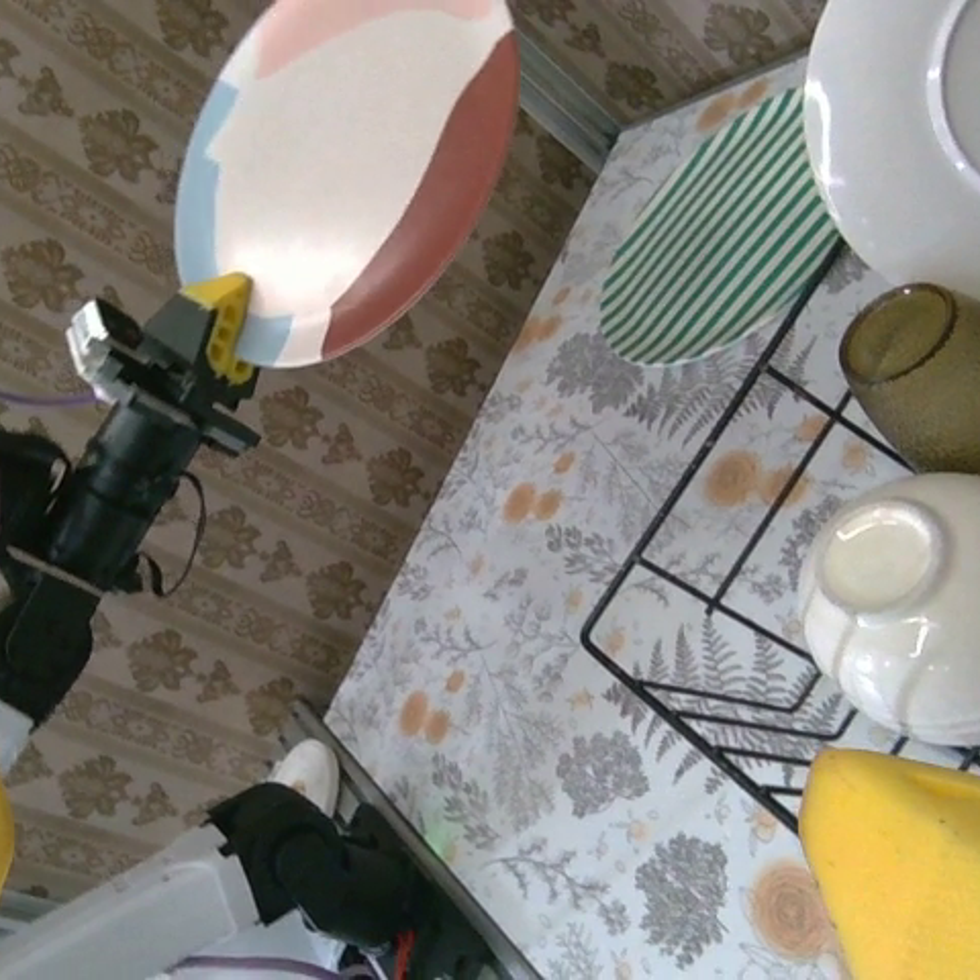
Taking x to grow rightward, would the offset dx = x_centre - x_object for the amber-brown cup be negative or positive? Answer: negative
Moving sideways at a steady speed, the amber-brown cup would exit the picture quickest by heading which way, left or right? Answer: right
